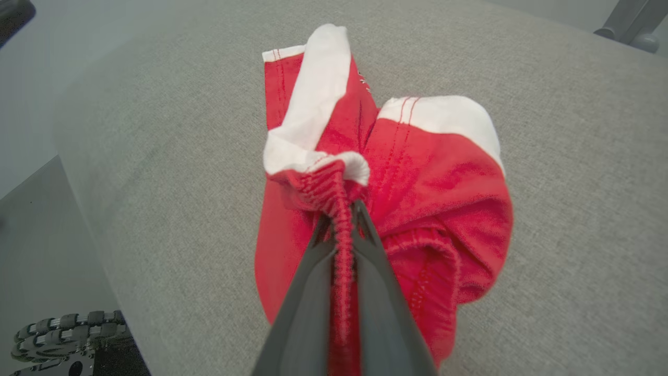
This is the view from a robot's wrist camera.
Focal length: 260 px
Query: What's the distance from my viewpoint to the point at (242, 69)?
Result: Depth: 10.7in.
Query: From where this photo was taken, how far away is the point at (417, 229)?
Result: Around 3.9in.
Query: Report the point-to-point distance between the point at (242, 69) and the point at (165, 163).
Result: Roughly 4.9in in a straight line.
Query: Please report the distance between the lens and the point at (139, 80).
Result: The point at (139, 80) sits about 12.3in away.
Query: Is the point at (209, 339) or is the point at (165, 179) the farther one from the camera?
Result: The point at (165, 179) is farther.
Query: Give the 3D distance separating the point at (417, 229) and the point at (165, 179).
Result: 8.8in
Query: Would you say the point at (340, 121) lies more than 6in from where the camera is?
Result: no
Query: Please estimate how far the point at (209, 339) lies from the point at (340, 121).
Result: About 6.2in, straight-line.
